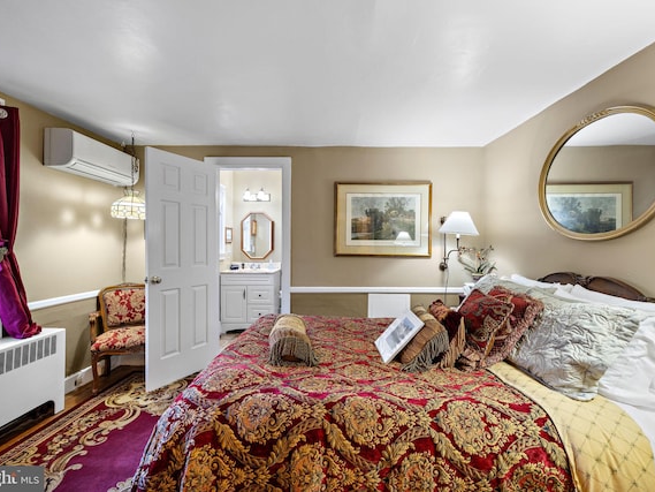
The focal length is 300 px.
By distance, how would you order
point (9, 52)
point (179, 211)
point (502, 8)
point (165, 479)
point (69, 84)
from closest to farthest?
1. point (165, 479)
2. point (502, 8)
3. point (9, 52)
4. point (69, 84)
5. point (179, 211)

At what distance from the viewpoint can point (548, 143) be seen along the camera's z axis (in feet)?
7.63

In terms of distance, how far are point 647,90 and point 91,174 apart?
4.15 m

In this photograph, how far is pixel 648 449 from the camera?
3.44ft

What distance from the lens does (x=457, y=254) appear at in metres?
3.39

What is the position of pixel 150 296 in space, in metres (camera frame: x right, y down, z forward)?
(-1.56, 0.45, 2.70)

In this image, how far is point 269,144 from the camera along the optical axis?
3.40 meters

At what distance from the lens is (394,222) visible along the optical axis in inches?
134

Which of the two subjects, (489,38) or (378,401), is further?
(489,38)

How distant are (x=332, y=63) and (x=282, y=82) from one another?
1.32ft

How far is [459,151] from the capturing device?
3.37 metres

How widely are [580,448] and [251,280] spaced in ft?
12.8

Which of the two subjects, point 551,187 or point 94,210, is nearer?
point 551,187

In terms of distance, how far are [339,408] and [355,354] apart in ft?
1.88

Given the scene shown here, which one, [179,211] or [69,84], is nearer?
[69,84]

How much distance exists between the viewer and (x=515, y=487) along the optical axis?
3.42 ft

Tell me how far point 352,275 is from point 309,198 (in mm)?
1013

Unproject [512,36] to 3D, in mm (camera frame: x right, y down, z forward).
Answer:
(967, -1091, 1557)

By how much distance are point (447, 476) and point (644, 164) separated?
188 cm

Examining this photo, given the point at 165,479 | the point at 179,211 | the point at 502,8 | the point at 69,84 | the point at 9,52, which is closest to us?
the point at 165,479

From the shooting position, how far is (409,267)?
3.43m

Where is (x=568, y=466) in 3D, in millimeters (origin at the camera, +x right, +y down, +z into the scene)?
(847, 773, 1049)

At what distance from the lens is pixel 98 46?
5.65 ft
